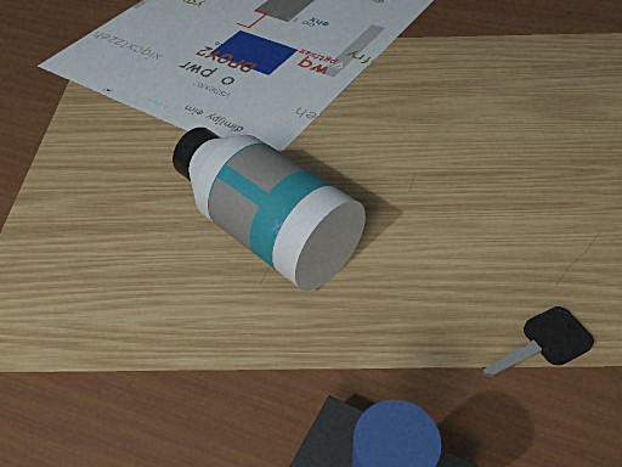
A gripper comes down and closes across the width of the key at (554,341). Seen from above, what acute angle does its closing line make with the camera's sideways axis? Around 65 deg
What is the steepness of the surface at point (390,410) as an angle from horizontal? Around 0 deg
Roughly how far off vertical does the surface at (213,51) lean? Around 90 deg
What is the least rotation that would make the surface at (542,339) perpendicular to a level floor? Around 88 deg
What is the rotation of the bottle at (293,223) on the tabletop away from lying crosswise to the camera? Around 43 deg
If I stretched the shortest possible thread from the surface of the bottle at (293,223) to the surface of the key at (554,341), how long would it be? Around 87mm
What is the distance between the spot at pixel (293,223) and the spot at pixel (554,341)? Around 133mm
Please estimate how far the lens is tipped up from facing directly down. Around 41 deg
